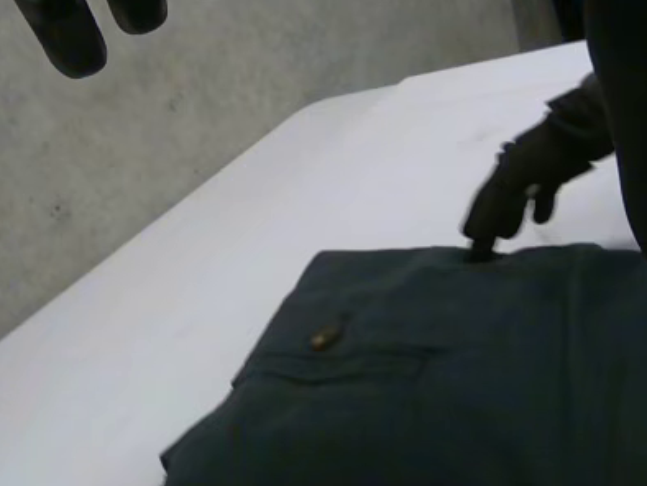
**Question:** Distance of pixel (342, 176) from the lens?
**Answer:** ~25.5 inches

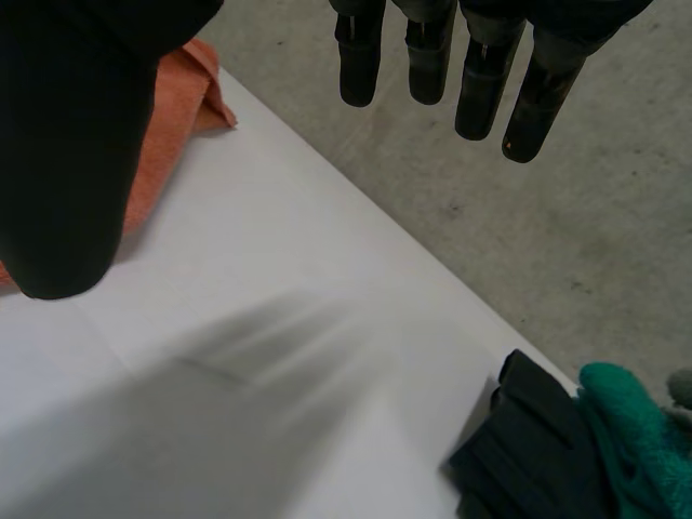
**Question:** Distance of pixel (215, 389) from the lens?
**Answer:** ~8.3 inches

